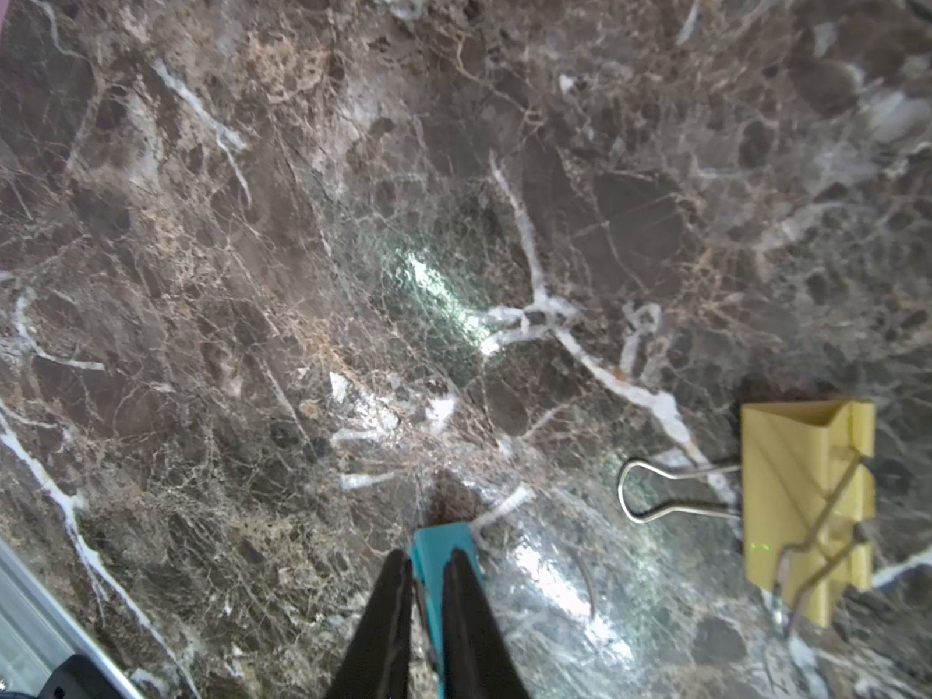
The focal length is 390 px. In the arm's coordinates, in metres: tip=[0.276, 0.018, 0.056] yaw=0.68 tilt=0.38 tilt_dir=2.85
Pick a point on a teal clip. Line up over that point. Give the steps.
Teal clip: pixel (444, 537)
Going straight down, the gripper lands at: (455, 477)
Offset right in the image ~ -0.003 m
Offset up in the image ~ -0.020 m
Image right, in the arm's axes = (cos(yaw), sin(yaw)) = (cos(0.68), sin(0.68)) = (0.778, 0.629)
Image up, in the arm's axes = (-sin(yaw), cos(yaw)) = (-0.629, 0.778)
Move = offset right * image right + offset up * image up = -0.003 * (0.778, 0.629) + (-0.020) * (-0.629, 0.778) = (0.010, -0.017) m
New position = tip + move = (0.276, 0.018) + (0.010, -0.017) = (0.286, 0.001) m
Distance to move = sqrt(0.010**2 + (-0.017)**2) = 0.01972 m
Lined up to begin with (within 0.02 m)? 0.01972 < 0.02, so yes
